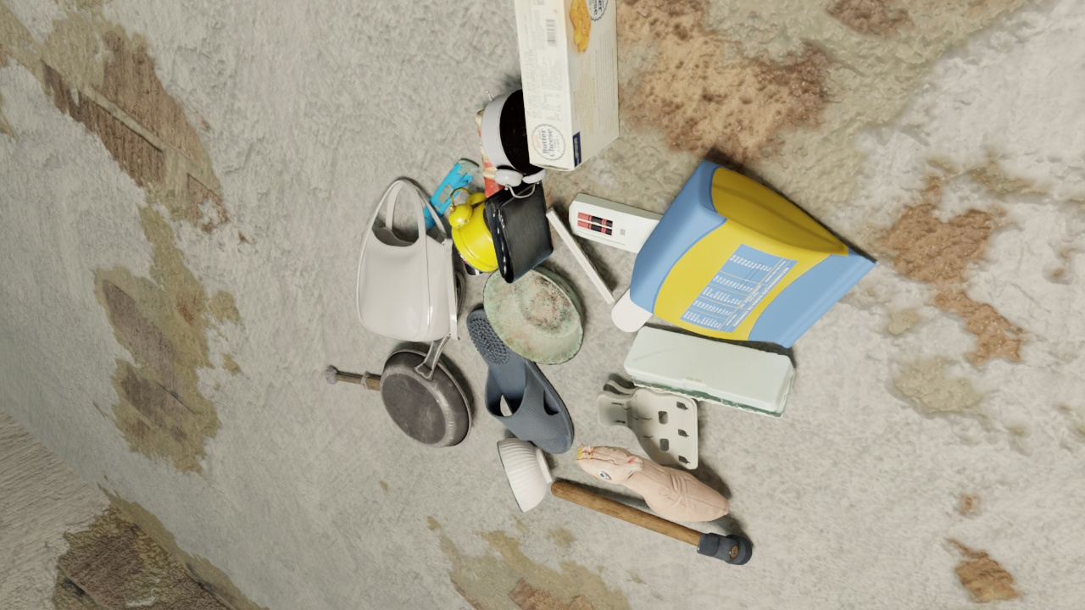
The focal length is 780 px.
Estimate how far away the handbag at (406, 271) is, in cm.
109.8
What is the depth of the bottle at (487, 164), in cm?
95.2
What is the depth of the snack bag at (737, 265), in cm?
83.3
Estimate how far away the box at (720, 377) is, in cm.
93.8
